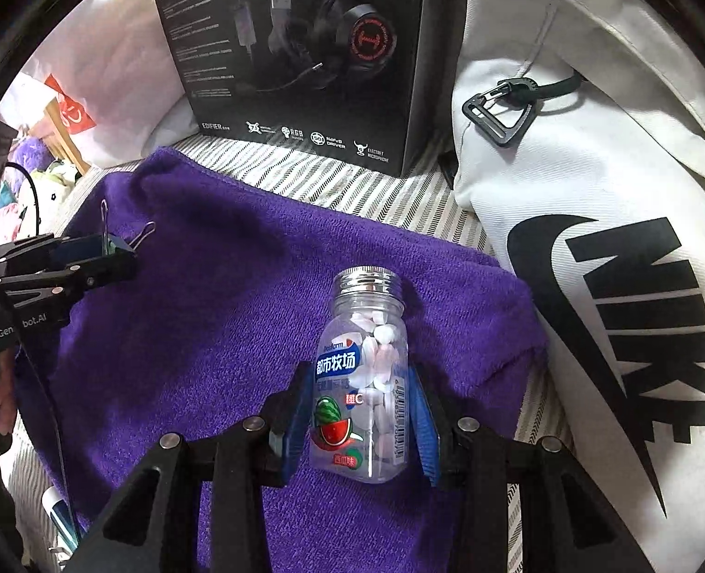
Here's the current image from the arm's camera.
- What's the camera depth reading for the surface at (123, 370) (inches)?
= 4.9
- Estimate the true distance between the surface at (123, 370) and the surface at (489, 442). Answer in inches.
= 7.3
- distance camera the surface at (489, 442)
Answer in inches.
= 2.5
